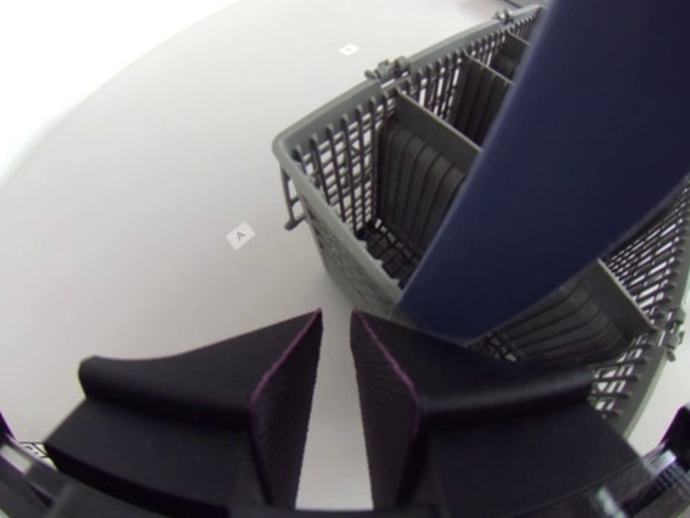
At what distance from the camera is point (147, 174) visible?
0.250 metres

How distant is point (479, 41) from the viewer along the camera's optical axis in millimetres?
142

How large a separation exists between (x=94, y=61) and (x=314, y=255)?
44.7cm

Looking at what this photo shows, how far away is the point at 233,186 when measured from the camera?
0.238 m

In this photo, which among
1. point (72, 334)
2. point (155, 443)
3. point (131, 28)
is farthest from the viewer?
point (131, 28)

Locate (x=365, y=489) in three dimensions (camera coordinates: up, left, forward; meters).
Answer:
(-0.136, -0.013, 0.157)

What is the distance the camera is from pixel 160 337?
196mm

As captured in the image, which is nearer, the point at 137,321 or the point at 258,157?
the point at 137,321

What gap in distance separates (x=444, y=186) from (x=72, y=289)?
299mm

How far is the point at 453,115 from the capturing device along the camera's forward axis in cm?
17.2

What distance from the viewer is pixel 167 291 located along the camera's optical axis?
20.8 centimetres

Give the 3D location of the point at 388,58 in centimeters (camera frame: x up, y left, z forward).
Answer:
(20.7, -4.7, 29.0)

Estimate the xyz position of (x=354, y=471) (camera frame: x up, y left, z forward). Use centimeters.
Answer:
(-12.4, -0.6, 16.1)

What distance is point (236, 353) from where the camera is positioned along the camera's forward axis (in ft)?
0.200

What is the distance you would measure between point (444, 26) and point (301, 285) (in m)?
0.358

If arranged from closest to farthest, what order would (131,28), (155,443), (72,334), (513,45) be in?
1. (155,443)
2. (513,45)
3. (72,334)
4. (131,28)

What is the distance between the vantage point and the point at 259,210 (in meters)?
0.228

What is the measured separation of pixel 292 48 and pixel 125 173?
0.738ft

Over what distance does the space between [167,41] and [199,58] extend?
120mm

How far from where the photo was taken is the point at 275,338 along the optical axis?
7.3 cm

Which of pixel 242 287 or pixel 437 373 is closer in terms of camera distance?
pixel 437 373

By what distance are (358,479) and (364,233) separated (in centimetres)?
15.1
